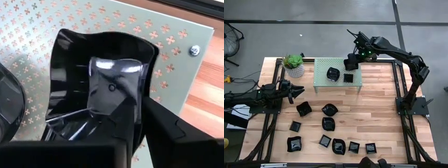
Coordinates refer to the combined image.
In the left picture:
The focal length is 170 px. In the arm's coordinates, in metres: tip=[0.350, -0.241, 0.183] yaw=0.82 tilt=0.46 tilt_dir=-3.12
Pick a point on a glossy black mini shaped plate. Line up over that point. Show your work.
Glossy black mini shaped plate: at (100, 85)
Spot straight below the gripper: (151, 91)
Gap right in the picture ≈ -0.030 m
Gap up in the picture ≈ 0.010 m
Picture right, in the arm's axes = (cos(yaw), sin(yaw)) = (cos(0.82), sin(0.82)) = (0.682, 0.731)
Picture up, in the arm's axes = (-sin(yaw), cos(yaw)) = (-0.731, 0.682)
Move = gap right × picture right + gap up × picture up = -0.030 × (0.682, 0.731) + 0.010 × (-0.731, 0.682) = (-0.028, -0.015) m
Target = tip + move = (0.350, -0.241) + (-0.028, -0.015) = (0.322, -0.256) m
Length of the move = √((-0.028)² + (-0.015)²) = 0.032 m
Lined up before moving (within 0.02 m)? 0.032 ≥ 0.02, so no
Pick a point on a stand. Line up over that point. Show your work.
Stand: at (110, 11)
Spot straight below the gripper: (151, 91)
Gap right in the picture ≈ -0.039 m
Gap up in the picture ≈ 0.077 m
Picture right, in the arm's axes = (cos(yaw), sin(yaw)) = (cos(0.82), sin(0.82)) = (0.682, 0.731)
Picture up, in the arm's axes = (-sin(yaw), cos(yaw)) = (-0.731, 0.682)
Move = gap right × picture right + gap up × picture up = -0.039 × (0.682, 0.731) + 0.077 × (-0.731, 0.682) = (-0.083, 0.024) m
Target = tip + move = (0.350, -0.241) + (-0.083, 0.024) = (0.267, -0.217) m
Length of the move = √((-0.083)² + 0.024²) = 0.086 m
Lined up before moving (within 0.02 m)? 0.086 ≥ 0.02, so no
